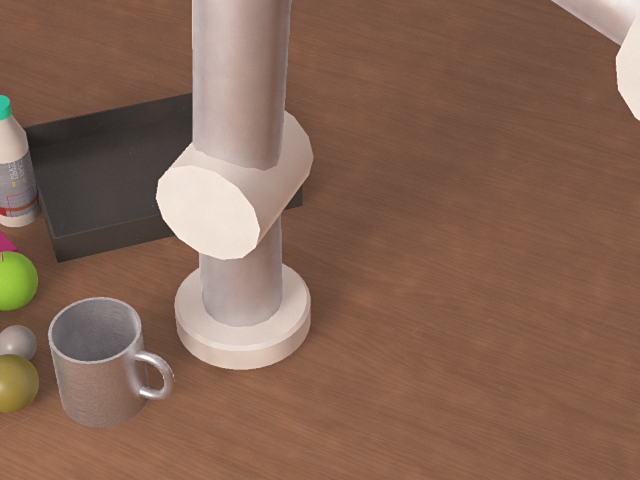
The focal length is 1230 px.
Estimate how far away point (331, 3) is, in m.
1.771
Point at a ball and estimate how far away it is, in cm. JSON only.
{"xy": [17, 382], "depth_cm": 117.1}
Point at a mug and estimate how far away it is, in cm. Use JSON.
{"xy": [109, 379], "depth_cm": 115.0}
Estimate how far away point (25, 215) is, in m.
1.401
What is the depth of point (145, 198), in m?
1.442
